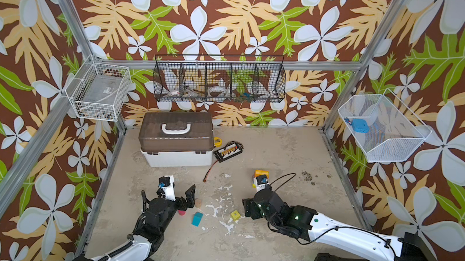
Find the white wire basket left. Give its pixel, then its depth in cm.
(99, 92), 87.0 cm
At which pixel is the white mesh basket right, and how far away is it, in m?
(383, 130), 0.837 m
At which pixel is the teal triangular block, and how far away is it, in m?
(196, 218), 0.883 m
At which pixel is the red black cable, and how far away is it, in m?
(205, 179), 1.010 m
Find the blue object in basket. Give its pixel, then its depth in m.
(358, 125), 0.872 m
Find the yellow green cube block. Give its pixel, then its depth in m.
(235, 215), 0.877 m
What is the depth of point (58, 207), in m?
0.75
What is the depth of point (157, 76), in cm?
97.9
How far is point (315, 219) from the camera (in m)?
0.55
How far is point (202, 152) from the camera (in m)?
0.94
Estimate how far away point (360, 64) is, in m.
0.95
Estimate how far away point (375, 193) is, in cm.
88.5
